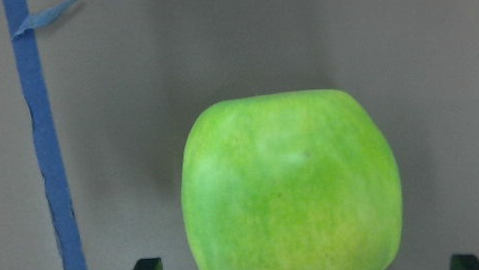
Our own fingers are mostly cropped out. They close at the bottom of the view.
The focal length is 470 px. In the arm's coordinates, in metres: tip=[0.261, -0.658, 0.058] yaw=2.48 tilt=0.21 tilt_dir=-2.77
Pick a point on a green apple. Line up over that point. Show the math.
Green apple: at (293, 197)
Spot straight below the gripper: (302, 265)
Offset right in the image ≈ -0.003 m
Offset up in the image ≈ 0.023 m
Image right, in the arm's axes = (cos(yaw), sin(yaw)) = (cos(2.48), sin(2.48)) = (-0.789, 0.614)
Image up, in the arm's axes = (-sin(yaw), cos(yaw)) = (-0.614, -0.789)
Move = offset right · image right + offset up · image up = -0.003 · (-0.789, 0.614) + 0.023 · (-0.614, -0.789) = (-0.012, -0.020) m
Goal = tip + move = (0.261, -0.658) + (-0.012, -0.020) = (0.249, -0.678) m
Distance to move = √((-0.012)² + (-0.020)²) = 0.023 m
Lined up to begin with (within 0.02 m)? 0.023 ≥ 0.02, so no
